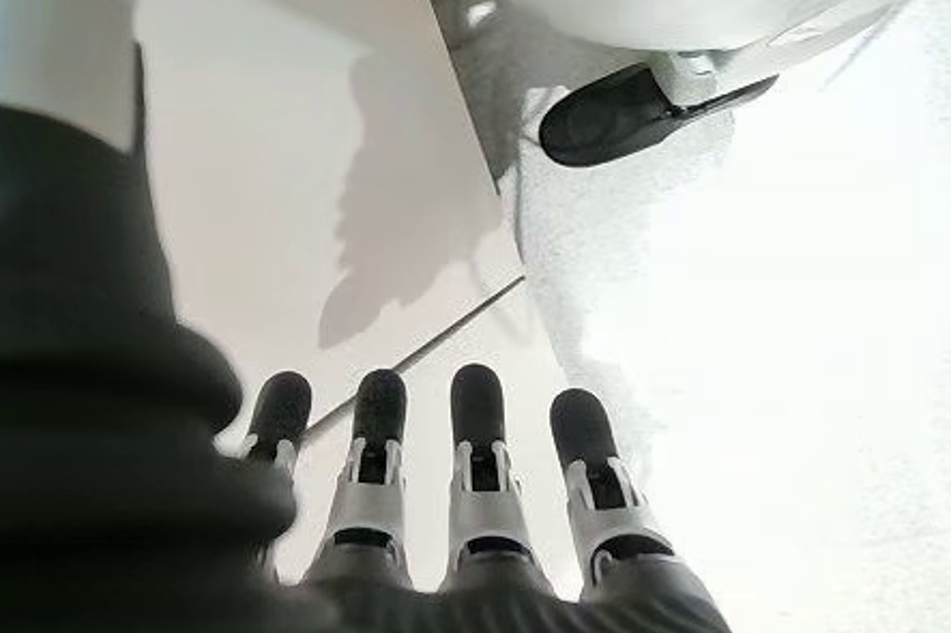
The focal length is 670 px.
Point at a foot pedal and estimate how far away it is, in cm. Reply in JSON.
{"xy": [619, 116], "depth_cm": 53.2}
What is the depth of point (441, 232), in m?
0.375
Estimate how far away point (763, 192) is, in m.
0.540
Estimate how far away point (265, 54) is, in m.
0.246
